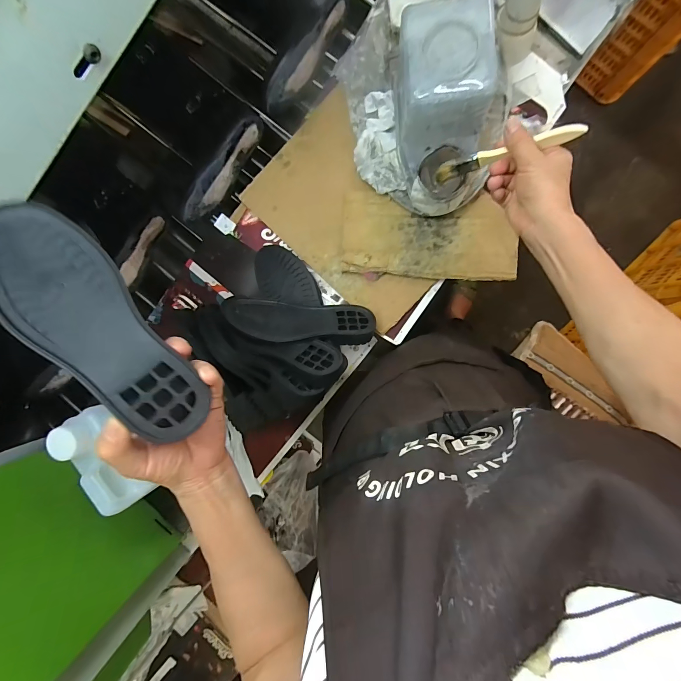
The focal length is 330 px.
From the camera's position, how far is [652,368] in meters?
0.294

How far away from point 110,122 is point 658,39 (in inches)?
57.04

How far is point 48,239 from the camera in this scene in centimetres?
25.4

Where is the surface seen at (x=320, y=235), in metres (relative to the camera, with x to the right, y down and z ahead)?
(-0.032, -0.164, 0.513)

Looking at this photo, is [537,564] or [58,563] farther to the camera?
[58,563]

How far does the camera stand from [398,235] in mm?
493

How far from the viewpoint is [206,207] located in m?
0.566

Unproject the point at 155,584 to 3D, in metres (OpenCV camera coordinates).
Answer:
(-0.282, 0.372, 0.498)

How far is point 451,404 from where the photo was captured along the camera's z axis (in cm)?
33.1

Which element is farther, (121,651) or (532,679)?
(121,651)

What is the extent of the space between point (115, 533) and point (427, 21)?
0.767m

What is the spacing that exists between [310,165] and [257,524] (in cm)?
49.3

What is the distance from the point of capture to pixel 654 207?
3.994 feet

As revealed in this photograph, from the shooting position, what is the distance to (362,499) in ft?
0.824

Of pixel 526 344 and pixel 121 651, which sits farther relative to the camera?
pixel 526 344

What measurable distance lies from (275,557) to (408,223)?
458mm

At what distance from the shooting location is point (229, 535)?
30.6 cm

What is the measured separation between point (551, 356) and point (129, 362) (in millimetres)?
704

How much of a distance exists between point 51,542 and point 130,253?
1.381 ft

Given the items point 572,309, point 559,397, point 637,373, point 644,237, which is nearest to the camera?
point 637,373

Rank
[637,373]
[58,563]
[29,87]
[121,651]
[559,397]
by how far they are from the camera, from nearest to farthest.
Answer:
[29,87] → [637,373] → [58,563] → [121,651] → [559,397]

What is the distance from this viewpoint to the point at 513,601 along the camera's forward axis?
13.0 cm

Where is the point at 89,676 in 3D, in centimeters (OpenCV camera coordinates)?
(-29.9, 40.0, 38.9)
